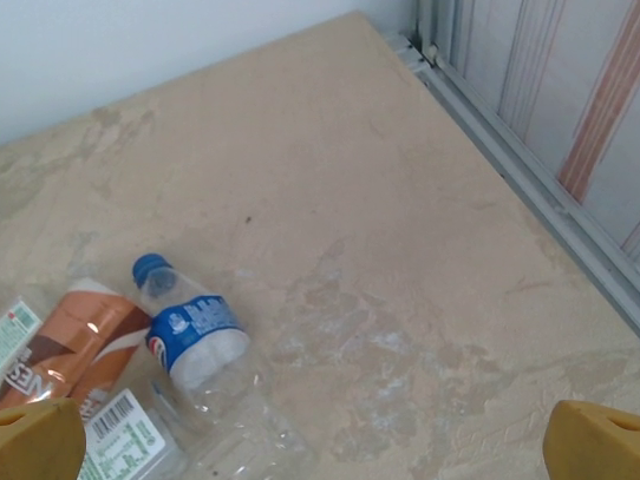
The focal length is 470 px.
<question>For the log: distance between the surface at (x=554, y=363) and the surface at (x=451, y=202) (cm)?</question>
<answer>15.2 centimeters</answer>
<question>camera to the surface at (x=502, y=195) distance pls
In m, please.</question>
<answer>0.397 meters</answer>
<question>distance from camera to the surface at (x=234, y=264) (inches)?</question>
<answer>15.7 inches</answer>
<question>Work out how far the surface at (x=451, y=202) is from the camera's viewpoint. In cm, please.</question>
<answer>40.1 centimeters</answer>
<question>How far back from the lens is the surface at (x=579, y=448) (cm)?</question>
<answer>8.2 centimeters</answer>
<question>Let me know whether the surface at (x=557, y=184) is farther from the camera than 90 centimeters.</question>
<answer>No</answer>
